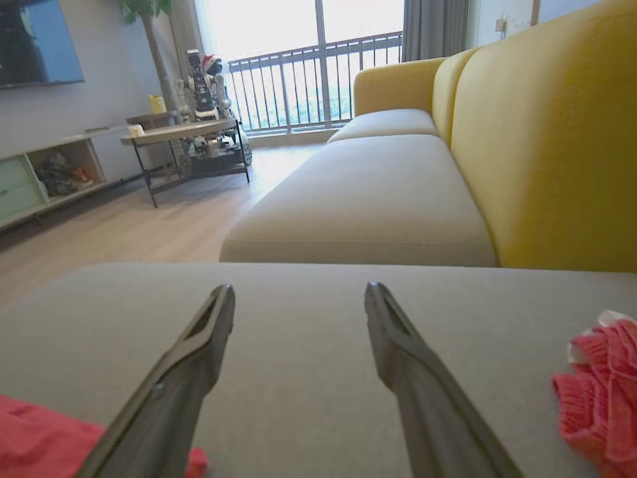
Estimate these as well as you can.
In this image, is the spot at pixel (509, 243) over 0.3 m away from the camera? yep
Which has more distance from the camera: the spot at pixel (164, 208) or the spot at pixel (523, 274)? the spot at pixel (164, 208)
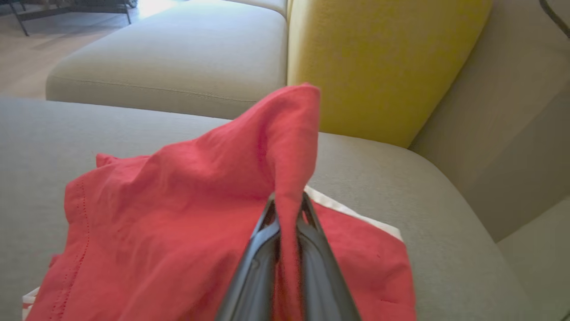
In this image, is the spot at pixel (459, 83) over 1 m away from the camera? nope
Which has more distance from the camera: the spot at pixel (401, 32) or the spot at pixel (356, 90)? the spot at pixel (356, 90)
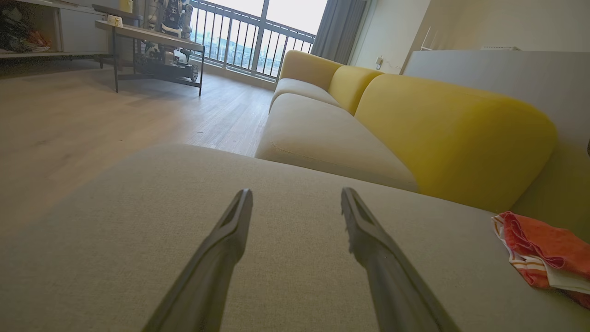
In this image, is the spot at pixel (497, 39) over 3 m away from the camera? nope
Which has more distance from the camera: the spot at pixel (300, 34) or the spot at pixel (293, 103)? the spot at pixel (300, 34)
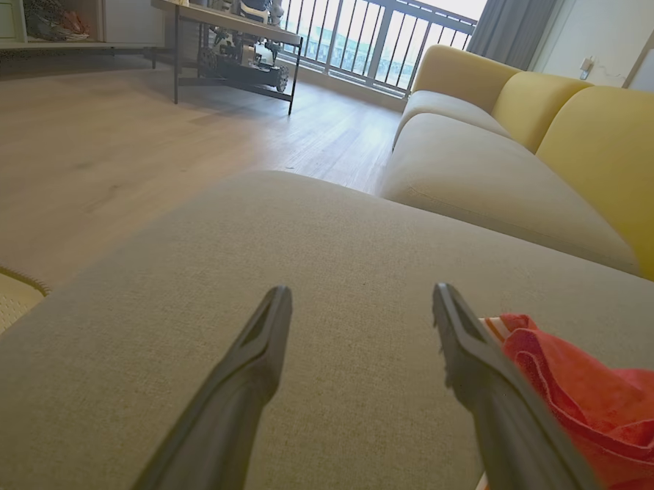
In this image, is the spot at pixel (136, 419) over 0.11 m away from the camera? yep
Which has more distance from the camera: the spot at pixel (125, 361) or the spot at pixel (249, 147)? the spot at pixel (249, 147)
